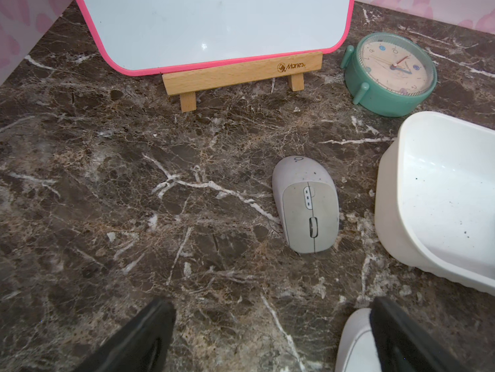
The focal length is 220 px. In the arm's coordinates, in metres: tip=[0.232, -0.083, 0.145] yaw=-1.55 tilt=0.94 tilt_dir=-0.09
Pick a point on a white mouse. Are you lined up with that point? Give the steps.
White mouse: pixel (304, 191)
Where the gripper would land, going straight down: (252, 303)
Offset right in the picture ≈ 0.046 m
Offset up in the picture ≈ 0.093 m
Picture right, in the arm's axes = (cos(yaw), sin(yaw)) = (cos(-1.55), sin(-1.55)) = (0.021, -1.000)
Picture up, in the arm's axes = (-sin(yaw), cos(yaw)) = (1.000, 0.021)
Move = offset right × picture right + offset up × picture up = 0.046 × (0.021, -1.000) + 0.093 × (1.000, 0.021) = (0.094, -0.044) m
New position = tip + move = (0.232, -0.083) + (0.094, -0.044) = (0.326, -0.127) m
Length of the move = √(0.094² + (-0.044)²) = 0.104 m
Lined up (within 0.02 m)? 0.104 ≥ 0.02, so no
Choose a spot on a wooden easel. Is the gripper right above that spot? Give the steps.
Wooden easel: pixel (187, 82)
Where the gripper would land, going straight down: (252, 303)
Offset right in the picture ≈ -0.083 m
Offset up in the picture ≈ 0.206 m
Picture right, in the arm's axes = (cos(yaw), sin(yaw)) = (cos(-1.55), sin(-1.55)) = (0.021, -1.000)
Picture up, in the arm's axes = (-sin(yaw), cos(yaw)) = (1.000, 0.021)
Move = offset right × picture right + offset up × picture up = -0.083 × (0.021, -1.000) + 0.206 × (1.000, 0.021) = (0.204, 0.087) m
New position = tip + move = (0.232, -0.083) + (0.204, 0.087) = (0.436, 0.004) m
Length of the move = √(0.204² + 0.087²) = 0.222 m
Lined up (within 0.02 m)? 0.222 ≥ 0.02, so no
